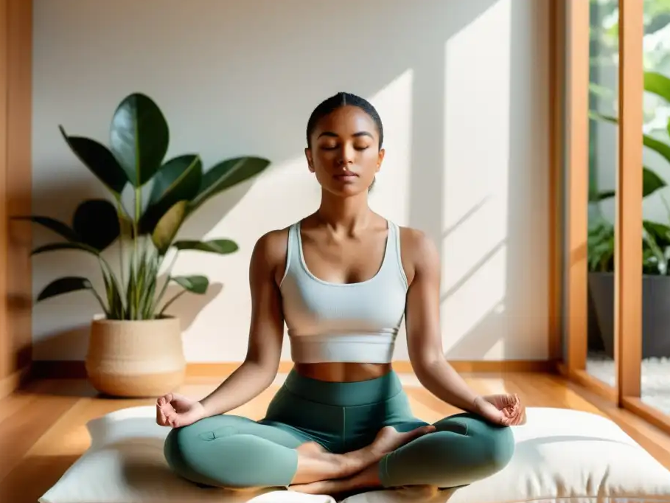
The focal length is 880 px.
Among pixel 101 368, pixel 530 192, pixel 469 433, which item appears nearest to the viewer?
pixel 469 433

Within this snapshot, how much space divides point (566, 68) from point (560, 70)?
1.4 inches

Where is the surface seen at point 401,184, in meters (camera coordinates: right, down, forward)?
(0.28, -0.28, 3.69)

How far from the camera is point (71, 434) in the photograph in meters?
2.60

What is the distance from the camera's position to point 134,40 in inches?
142

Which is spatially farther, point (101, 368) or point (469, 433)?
point (101, 368)

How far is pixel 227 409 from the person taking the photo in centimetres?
178

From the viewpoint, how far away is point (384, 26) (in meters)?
3.67

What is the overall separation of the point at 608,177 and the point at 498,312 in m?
0.72

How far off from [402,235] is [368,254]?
3.5 inches

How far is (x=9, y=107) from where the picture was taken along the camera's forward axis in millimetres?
3344

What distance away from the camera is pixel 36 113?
357 cm

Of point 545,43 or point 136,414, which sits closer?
point 136,414

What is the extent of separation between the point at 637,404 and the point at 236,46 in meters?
2.08

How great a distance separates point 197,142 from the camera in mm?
3620

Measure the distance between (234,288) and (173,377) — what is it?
1.82 ft

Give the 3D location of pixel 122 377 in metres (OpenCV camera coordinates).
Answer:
(-0.76, 0.45, 3.14)

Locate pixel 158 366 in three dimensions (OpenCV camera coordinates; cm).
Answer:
(-64, 41, 318)

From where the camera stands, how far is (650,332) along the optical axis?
360 cm

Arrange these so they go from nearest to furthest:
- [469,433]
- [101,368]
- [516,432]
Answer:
[469,433]
[516,432]
[101,368]

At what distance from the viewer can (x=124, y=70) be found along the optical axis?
361cm

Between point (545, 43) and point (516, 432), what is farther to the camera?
point (545, 43)

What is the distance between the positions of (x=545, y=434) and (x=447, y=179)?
1.84 m
